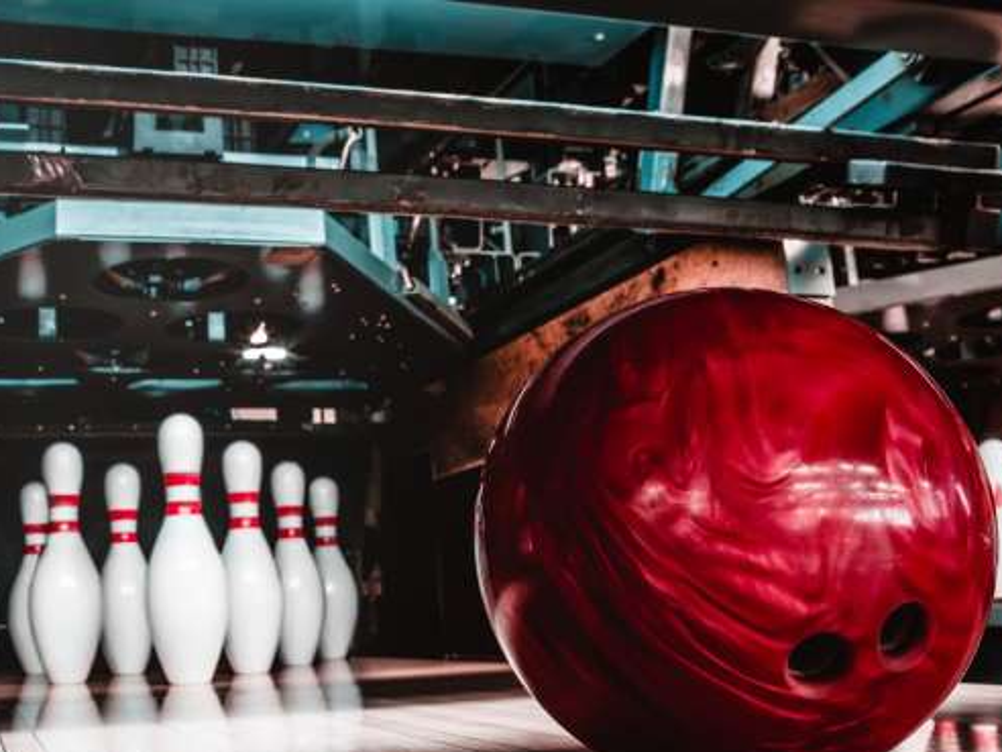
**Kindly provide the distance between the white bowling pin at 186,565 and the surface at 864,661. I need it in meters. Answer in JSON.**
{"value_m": 1.40}

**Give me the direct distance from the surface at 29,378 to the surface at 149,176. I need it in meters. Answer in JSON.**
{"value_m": 1.21}

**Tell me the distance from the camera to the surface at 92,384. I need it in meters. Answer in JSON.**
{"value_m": 2.65}

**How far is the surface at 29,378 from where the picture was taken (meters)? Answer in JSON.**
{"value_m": 2.63}

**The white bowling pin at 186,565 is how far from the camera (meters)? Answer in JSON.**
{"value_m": 2.36}

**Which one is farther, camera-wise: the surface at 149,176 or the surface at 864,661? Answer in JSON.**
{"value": "surface at 149,176"}

